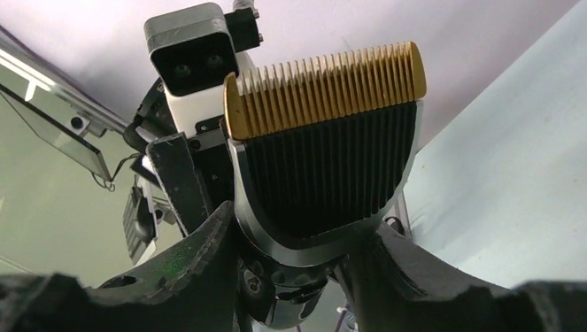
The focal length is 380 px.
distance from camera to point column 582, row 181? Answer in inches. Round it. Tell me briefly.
The estimated depth of point column 582, row 181 from the camera is 15 in.
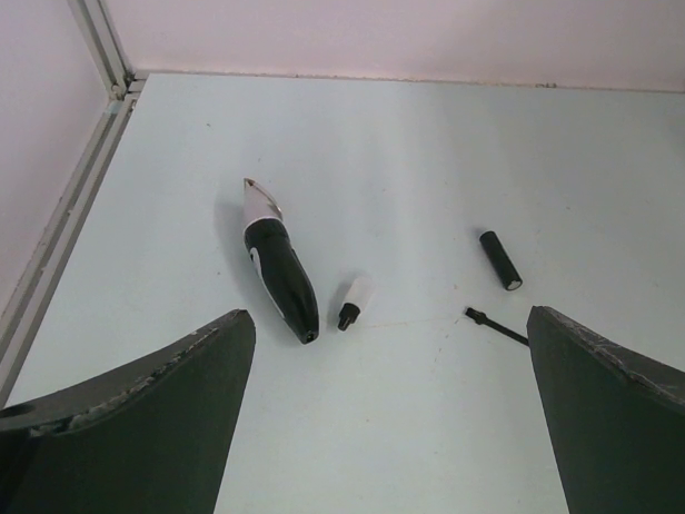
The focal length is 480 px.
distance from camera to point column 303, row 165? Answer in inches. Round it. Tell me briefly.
The estimated depth of point column 303, row 165 from the camera is 22 in.
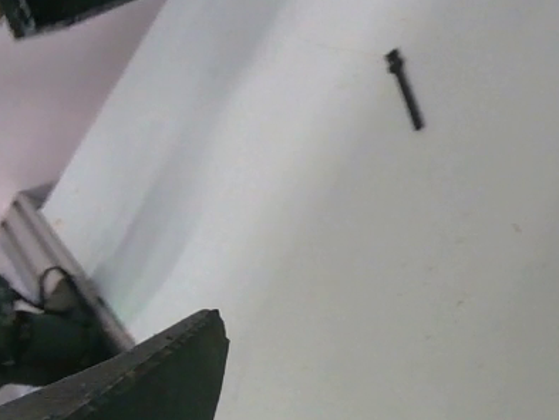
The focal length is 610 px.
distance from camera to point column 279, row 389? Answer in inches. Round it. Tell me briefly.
The estimated depth of point column 279, row 389 from the camera is 17 in.
